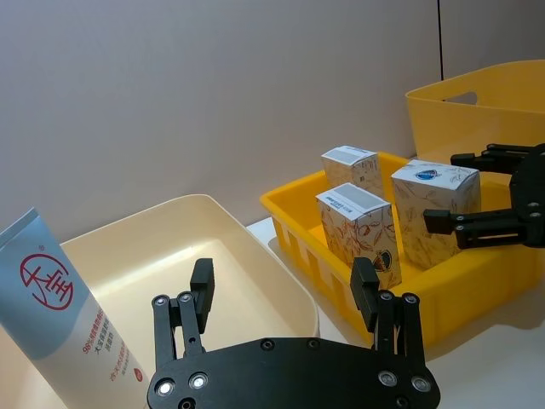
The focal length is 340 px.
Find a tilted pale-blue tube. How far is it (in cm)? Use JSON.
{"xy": [51, 308], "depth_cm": 19.1}
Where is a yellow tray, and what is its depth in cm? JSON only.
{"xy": [443, 298], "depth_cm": 23.2}
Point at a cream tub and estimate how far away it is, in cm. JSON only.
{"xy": [171, 214], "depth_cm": 45.7}
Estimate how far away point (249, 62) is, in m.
0.443
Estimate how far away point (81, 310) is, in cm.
21.4
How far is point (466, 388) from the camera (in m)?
0.221
